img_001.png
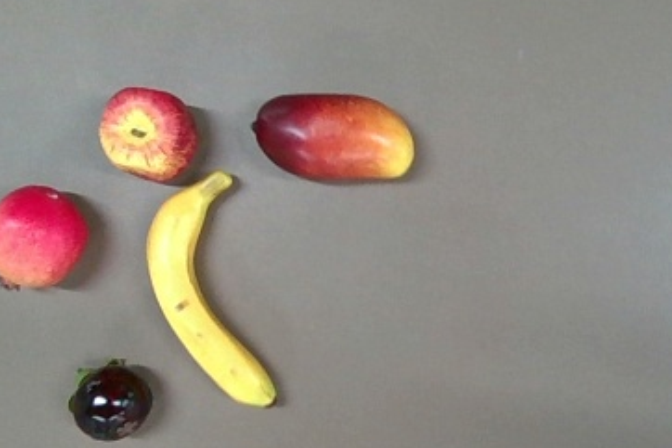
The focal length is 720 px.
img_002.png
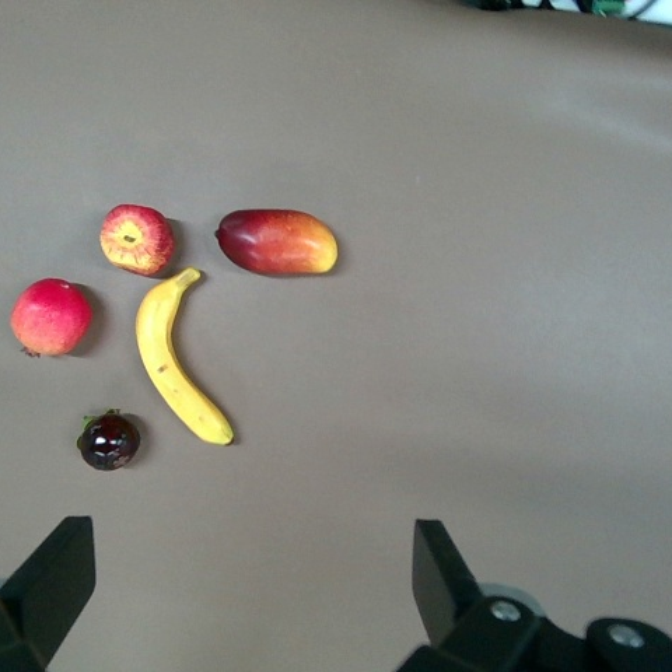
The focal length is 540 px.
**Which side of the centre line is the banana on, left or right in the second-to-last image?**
Left

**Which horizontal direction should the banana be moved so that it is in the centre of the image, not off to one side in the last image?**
Right

